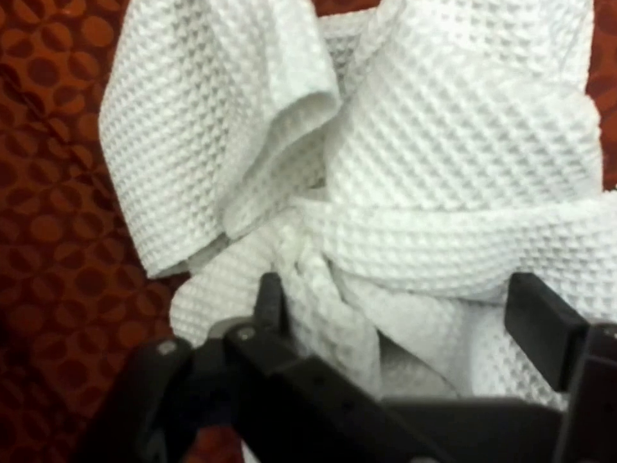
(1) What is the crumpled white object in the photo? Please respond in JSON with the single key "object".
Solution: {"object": "cloth"}
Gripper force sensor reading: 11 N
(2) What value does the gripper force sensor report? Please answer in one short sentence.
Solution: The gripper force sensor reports 11 N.
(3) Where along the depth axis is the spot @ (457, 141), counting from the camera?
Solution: Roughly 13.2 cm.
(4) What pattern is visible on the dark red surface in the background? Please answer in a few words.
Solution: Repeating circles or ovals
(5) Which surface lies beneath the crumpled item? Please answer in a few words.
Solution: A reddish-brown patterned surface
